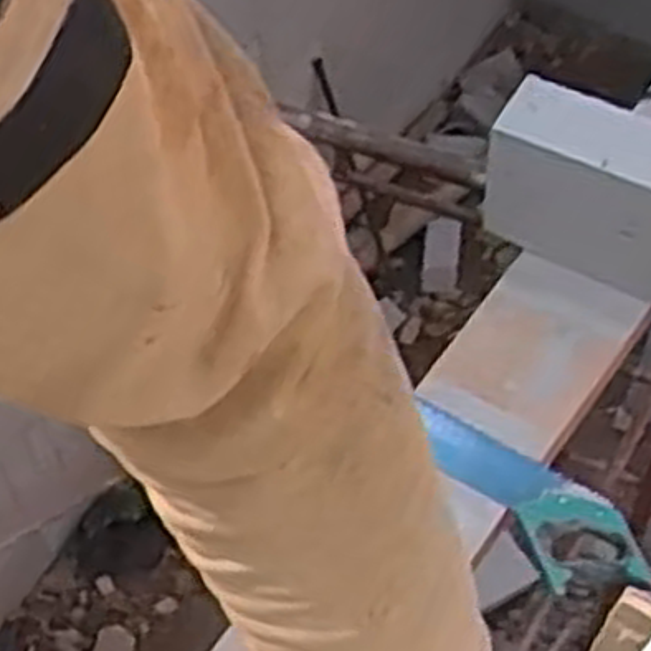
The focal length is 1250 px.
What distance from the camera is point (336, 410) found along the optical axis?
0.32m

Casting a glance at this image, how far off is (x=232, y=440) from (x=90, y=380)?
0.05 metres

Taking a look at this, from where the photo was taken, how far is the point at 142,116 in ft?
0.75

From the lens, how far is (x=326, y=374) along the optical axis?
31.1 cm

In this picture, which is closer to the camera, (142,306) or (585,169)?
(142,306)

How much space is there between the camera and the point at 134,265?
0.24m

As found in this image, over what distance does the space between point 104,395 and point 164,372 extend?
0.01 metres

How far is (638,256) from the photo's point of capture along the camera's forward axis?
4.883 feet

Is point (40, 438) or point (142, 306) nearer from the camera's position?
point (142, 306)

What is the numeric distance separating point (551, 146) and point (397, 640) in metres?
1.13

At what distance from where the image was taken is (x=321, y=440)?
32.3cm

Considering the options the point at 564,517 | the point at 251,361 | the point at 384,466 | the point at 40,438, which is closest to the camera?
the point at 251,361

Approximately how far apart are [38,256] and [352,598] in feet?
0.53

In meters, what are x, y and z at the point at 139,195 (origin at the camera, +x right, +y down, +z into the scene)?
(-0.034, -0.024, 0.232)

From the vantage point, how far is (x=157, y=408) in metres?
0.28

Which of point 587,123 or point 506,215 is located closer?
point 587,123

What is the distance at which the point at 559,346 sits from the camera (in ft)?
4.89

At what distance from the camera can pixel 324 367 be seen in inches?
12.17

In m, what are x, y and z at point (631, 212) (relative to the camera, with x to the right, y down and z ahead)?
(0.344, -0.126, 1.435)

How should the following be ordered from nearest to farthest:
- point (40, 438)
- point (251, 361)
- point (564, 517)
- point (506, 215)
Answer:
point (251, 361), point (564, 517), point (506, 215), point (40, 438)

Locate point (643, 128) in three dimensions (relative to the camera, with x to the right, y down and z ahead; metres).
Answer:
(0.354, -0.219, 1.433)

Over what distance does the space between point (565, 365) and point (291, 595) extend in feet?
3.81

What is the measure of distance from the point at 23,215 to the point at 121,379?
0.178ft
